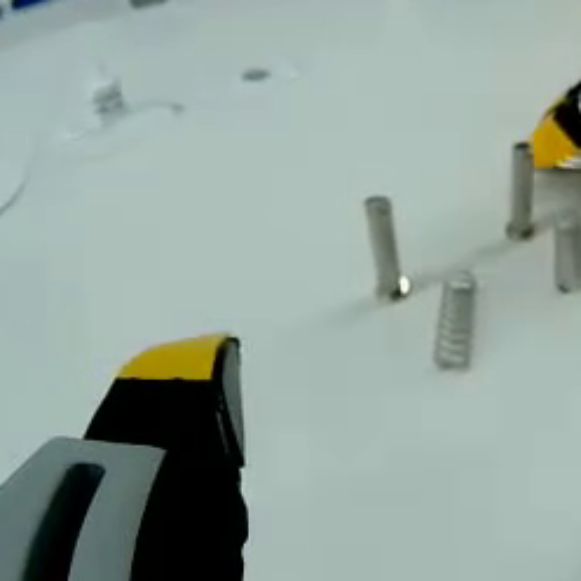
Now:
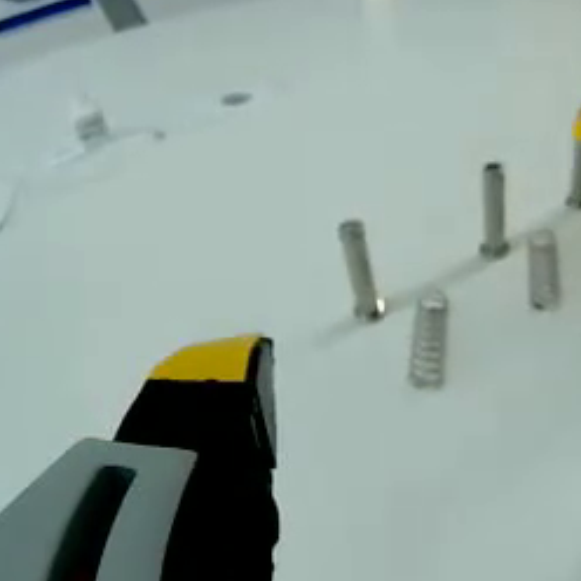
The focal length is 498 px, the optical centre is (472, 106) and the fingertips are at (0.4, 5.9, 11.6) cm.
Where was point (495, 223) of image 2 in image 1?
[522, 204]
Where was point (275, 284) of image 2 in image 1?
[288, 267]
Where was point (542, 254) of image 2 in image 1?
[568, 237]
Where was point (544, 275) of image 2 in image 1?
[570, 258]
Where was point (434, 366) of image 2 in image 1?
[460, 347]
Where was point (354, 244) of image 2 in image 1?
[380, 221]
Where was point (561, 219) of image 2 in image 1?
out of view
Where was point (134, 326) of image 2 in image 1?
[144, 305]
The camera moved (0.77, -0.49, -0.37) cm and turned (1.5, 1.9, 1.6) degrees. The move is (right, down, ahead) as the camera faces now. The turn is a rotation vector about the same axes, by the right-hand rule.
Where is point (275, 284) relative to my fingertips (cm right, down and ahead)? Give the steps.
Same point in image 1: (288, 267)
Lens distortion: too large to triangulate
Depth ≈ 25.8 cm
Right of the camera ≈ -11.4 cm
Down from the camera ≈ 10.3 cm
Offset = (right, down, depth) - fingertips = (-11.4, 10.3, 25.8) - (0.4, 5.9, 11.6) = (-11.8, 4.4, 14.2) cm
Is that point where the fingertips would close? no
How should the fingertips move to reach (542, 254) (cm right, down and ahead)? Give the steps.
Same point in image 1: (568, 237)
Lens distortion: too large to triangulate
Depth ≈ 27.3 cm
Right of the camera ≈ 4.0 cm
Down from the camera ≈ 8.4 cm
Offset = (right, down, depth) - fingertips = (4.0, 8.4, 27.3) - (0.4, 5.9, 11.6) = (3.6, 2.5, 15.7) cm
Is that point where the fingertips would close? no
